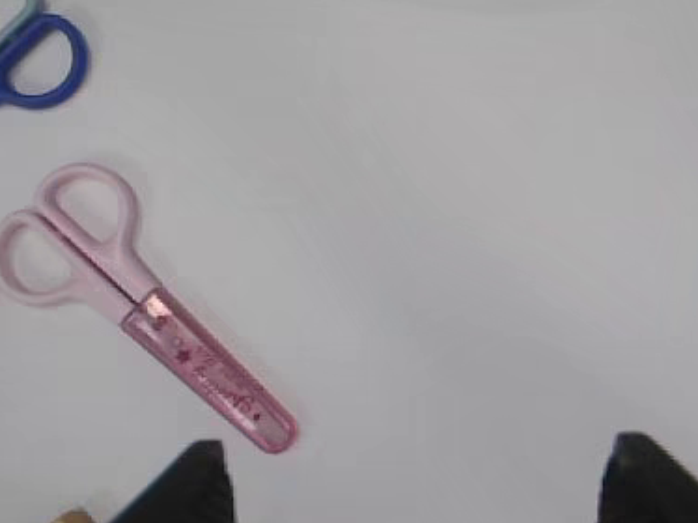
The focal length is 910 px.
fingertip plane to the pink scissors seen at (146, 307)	178 millimeters
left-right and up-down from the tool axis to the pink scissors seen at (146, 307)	left by 86 millimeters and down by 65 millimeters
